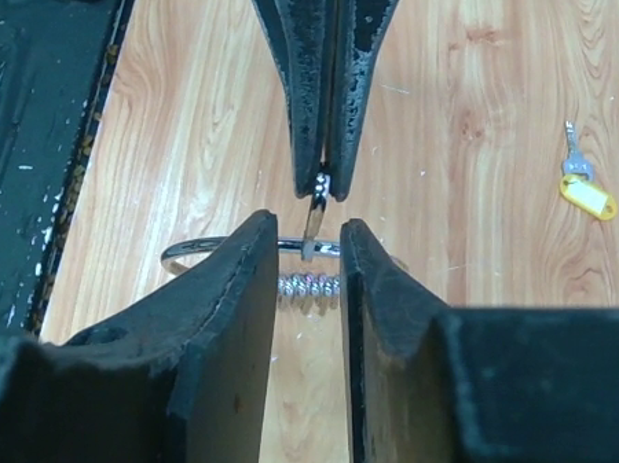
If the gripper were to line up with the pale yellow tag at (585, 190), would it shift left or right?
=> right
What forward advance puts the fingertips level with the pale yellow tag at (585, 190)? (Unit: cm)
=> about 19 centimetres
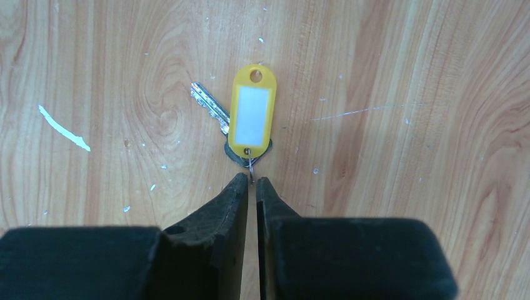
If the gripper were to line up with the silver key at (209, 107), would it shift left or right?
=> left
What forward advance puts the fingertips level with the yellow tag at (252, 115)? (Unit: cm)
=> about 2 centimetres
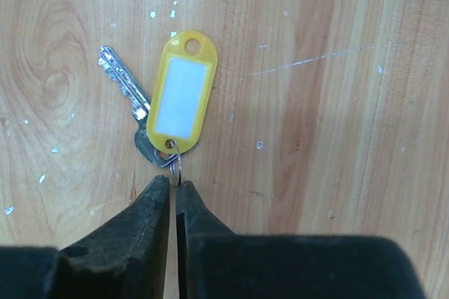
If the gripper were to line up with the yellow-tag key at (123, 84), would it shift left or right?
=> left
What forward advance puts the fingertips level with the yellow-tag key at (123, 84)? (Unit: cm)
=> about 3 centimetres
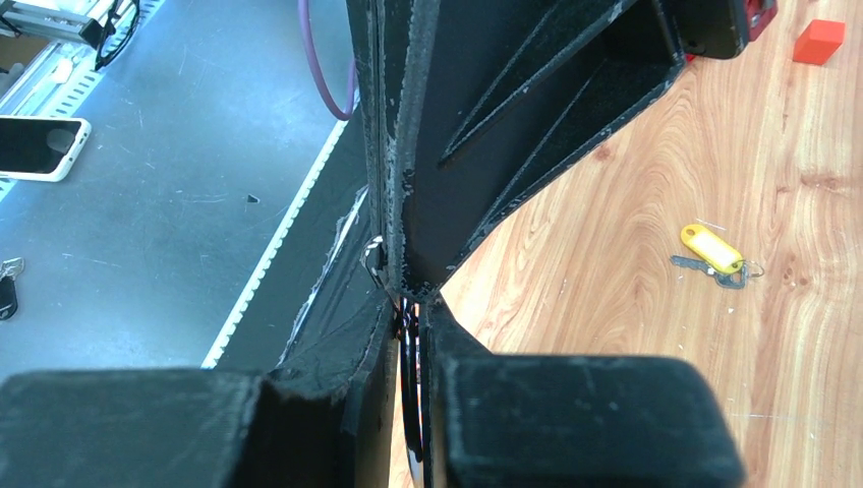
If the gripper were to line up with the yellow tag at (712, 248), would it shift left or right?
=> right
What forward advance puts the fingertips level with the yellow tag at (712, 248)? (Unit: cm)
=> about 13 centimetres
